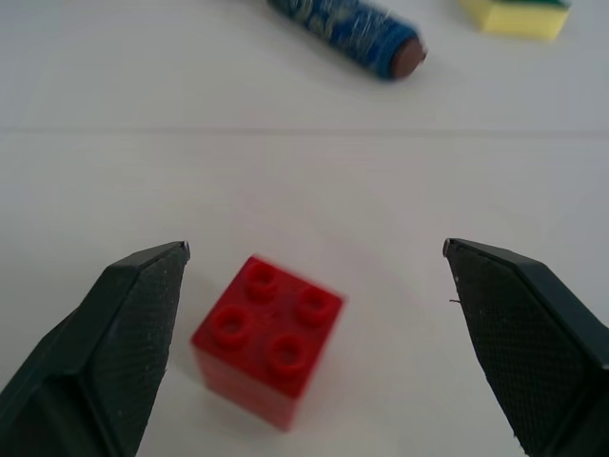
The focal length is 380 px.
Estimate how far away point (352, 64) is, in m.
0.28
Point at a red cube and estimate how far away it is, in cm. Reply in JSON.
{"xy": [269, 337], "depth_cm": 10.4}
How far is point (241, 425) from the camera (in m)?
0.11
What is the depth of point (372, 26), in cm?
24.5
